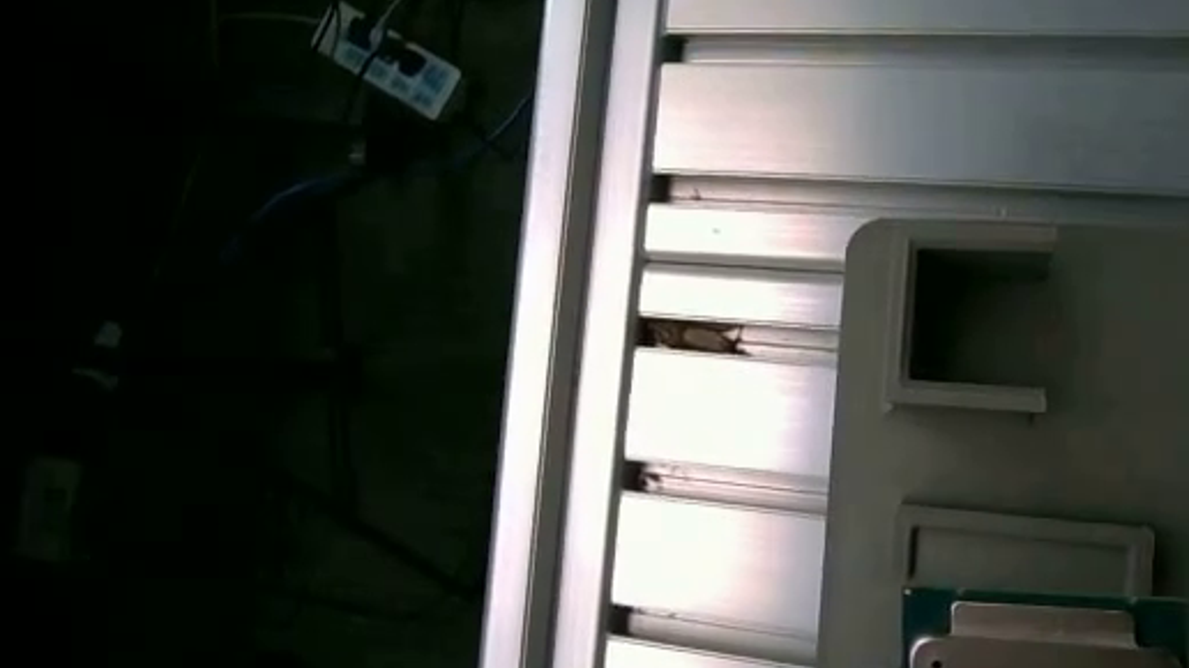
### Planning a pinch grasp on the power strip: how wide is it, in inches? Tell me briefly.
The power strip measures 2.5 inches across.

